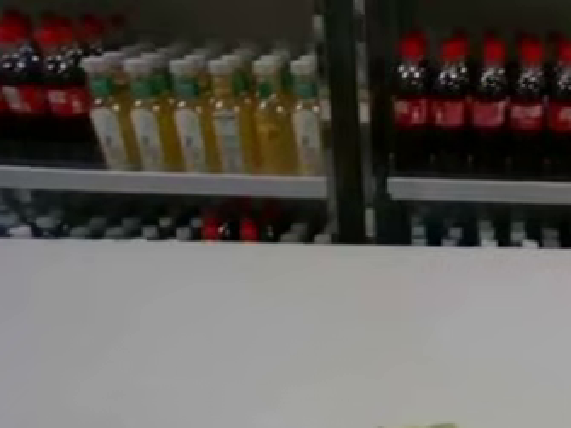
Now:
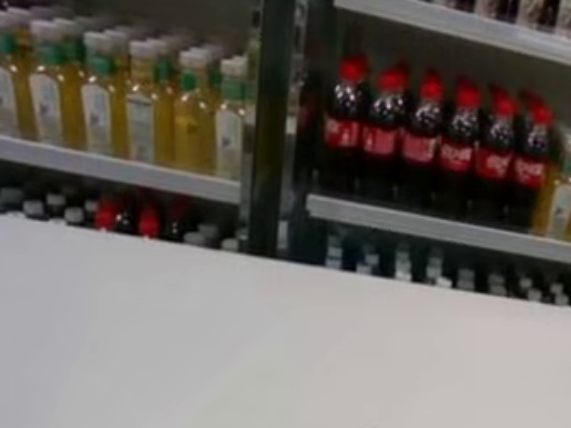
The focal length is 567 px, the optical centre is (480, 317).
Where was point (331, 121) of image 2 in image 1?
[400, 102]
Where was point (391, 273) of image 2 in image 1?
[476, 243]
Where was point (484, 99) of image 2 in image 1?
[547, 51]
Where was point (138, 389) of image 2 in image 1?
[282, 380]
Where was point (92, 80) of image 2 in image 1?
[182, 105]
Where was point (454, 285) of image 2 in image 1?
[539, 246]
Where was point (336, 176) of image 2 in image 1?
[412, 156]
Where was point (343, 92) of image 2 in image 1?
[407, 72]
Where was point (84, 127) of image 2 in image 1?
[181, 150]
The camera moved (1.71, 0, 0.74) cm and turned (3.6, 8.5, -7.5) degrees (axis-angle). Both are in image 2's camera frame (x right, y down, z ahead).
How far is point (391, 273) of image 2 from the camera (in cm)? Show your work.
Match in image 1: (476, 243)
Lens distortion: small
Without the rotation = (476, 243) rotated by (-3.6, -8.5, 7.5) degrees = (399, 273)
Shift in x = 399 - 391 = 8 px, too small to triangulate
Depth ≈ 120.1 cm
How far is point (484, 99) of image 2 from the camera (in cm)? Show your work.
Match in image 1: (547, 51)
Lens distortion: small
Without the rotation = (547, 51) rotated by (-3.6, -8.5, 7.5) degrees = (493, 101)
Shift in x = 493 - 484 = 9 px, too small to triangulate
Depth ≈ 125.7 cm
